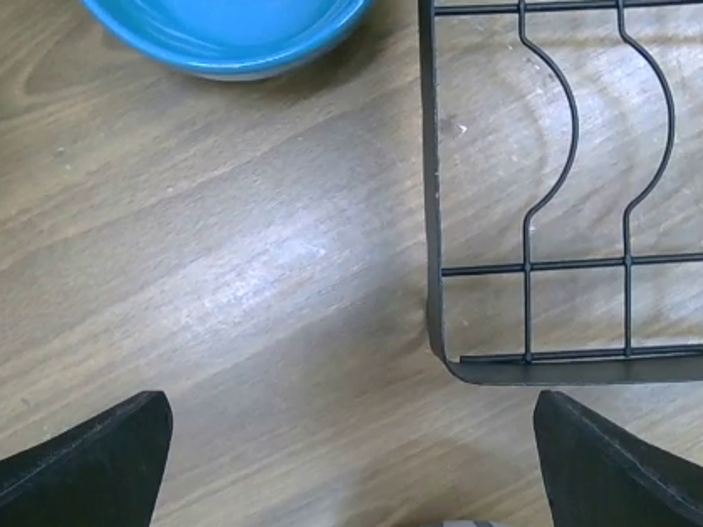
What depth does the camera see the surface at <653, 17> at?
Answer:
25.2 cm.
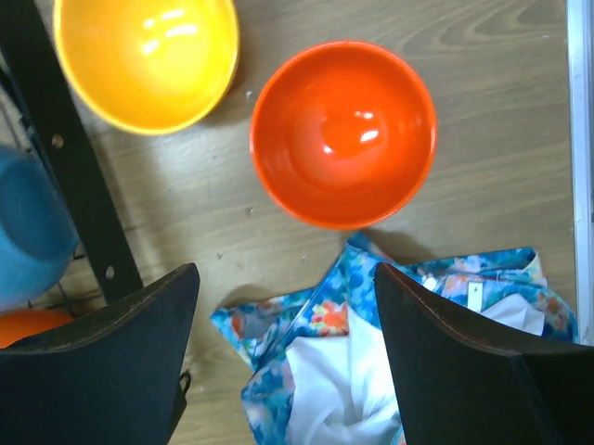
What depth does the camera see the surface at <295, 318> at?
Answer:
30.8 cm.
